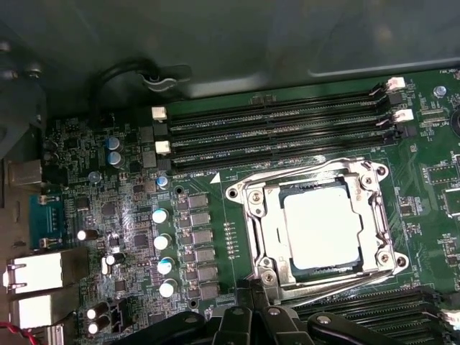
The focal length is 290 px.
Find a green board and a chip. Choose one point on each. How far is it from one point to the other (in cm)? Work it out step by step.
Green board: pixel (108, 208), depth ≈ 16.9 cm
Chip: pixel (321, 228), depth ≈ 16.4 cm
Gap in the image plane ≈ 12.5 cm
Depth gap = 16.9 - 16.4 = 0.5 cm
Distance = √(gap in the image plane² + depth gap²) = √(12.5² + 0.5²) = 12.5 cm
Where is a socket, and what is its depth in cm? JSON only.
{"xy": [241, 195], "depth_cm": 17.2}
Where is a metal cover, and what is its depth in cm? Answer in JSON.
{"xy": [269, 241], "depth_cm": 16.5}
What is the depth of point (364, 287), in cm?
16.6
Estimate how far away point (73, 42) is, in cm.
11.7
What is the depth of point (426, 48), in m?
0.165
